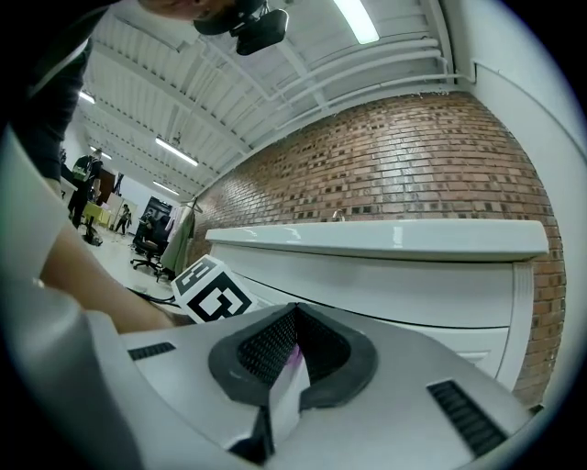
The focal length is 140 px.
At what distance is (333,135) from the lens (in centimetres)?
114.1

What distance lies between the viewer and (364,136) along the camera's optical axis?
922 mm

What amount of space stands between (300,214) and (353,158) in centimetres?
58.3

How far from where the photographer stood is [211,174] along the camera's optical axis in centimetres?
346.4

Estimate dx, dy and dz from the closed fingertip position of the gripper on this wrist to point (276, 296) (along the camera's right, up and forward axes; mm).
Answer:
(-39, -86, 196)

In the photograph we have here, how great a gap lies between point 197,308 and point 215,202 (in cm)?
287.0

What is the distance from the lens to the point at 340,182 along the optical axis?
0.90m

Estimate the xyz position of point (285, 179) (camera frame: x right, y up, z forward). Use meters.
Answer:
(-0.108, 0.548, 1.297)

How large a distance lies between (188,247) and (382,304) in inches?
139.91

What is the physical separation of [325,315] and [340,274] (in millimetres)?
164

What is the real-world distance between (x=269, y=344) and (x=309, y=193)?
41.32 inches

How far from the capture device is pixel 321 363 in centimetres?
7.0

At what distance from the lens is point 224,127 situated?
6.724 feet

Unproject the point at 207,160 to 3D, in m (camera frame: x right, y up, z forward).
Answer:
(-2.354, 1.996, 3.041)

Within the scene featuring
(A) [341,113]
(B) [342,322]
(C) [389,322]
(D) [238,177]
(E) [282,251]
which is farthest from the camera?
(D) [238,177]

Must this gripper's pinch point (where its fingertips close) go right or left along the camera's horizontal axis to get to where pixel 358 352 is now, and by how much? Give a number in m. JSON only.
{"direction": "right", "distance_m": 0.034}

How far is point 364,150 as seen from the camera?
880 mm

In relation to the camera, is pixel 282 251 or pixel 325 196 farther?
pixel 325 196

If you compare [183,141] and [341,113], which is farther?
[183,141]

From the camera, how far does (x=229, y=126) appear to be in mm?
2063

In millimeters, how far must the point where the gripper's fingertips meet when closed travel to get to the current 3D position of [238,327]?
47

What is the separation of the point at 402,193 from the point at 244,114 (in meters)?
2.60

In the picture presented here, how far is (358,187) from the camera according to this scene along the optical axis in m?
0.81

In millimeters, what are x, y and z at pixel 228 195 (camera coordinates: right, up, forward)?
(-1125, 671, 2118)

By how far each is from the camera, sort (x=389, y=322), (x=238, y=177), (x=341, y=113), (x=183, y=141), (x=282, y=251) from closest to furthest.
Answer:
(x=389, y=322)
(x=282, y=251)
(x=341, y=113)
(x=238, y=177)
(x=183, y=141)

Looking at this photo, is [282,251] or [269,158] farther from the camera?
[269,158]

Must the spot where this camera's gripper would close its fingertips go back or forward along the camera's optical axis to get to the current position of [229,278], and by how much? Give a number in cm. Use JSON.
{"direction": "forward", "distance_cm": 3.4}
